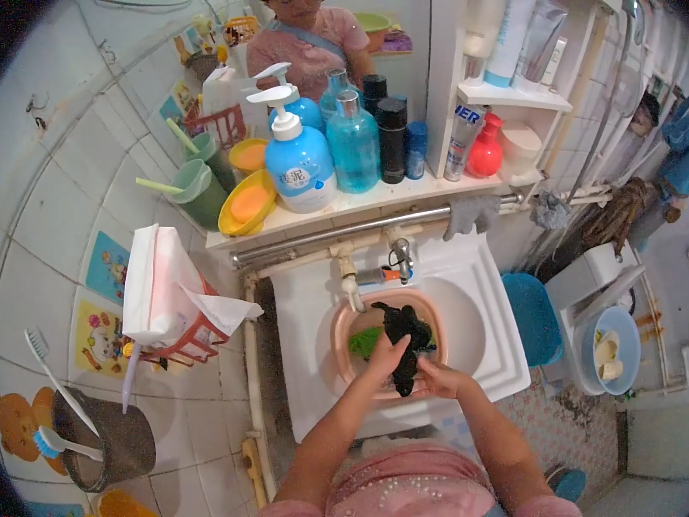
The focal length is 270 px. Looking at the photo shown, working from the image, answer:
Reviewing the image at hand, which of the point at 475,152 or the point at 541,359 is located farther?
the point at 541,359

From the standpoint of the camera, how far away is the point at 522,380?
19.92 inches

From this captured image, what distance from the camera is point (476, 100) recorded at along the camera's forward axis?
0.24 m

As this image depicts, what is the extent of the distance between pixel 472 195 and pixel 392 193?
167 millimetres

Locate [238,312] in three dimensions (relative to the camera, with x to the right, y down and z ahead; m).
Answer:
(-0.106, 0.052, 0.248)

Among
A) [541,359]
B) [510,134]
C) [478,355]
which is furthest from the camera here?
[541,359]

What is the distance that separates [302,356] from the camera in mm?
614

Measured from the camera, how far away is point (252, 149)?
1.446ft

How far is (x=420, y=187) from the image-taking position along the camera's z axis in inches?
15.65

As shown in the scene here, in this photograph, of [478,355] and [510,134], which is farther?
[478,355]

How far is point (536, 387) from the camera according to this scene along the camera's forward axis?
3.383ft

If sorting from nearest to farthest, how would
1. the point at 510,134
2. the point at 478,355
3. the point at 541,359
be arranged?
1. the point at 510,134
2. the point at 478,355
3. the point at 541,359

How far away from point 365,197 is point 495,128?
235mm

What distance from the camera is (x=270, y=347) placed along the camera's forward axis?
0.60 metres

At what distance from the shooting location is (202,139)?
14.13 inches

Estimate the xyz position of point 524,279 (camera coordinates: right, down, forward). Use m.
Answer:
(0.826, 0.086, 1.015)

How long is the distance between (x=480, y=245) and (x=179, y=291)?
70.0cm

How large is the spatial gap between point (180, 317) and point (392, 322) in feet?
1.30

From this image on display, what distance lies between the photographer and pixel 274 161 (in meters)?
0.32

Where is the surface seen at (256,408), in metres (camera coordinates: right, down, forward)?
(-0.188, 0.306, 0.466)

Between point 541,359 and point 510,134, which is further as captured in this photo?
point 541,359

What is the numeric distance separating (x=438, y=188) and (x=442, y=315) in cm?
36.9

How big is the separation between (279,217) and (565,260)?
1147mm
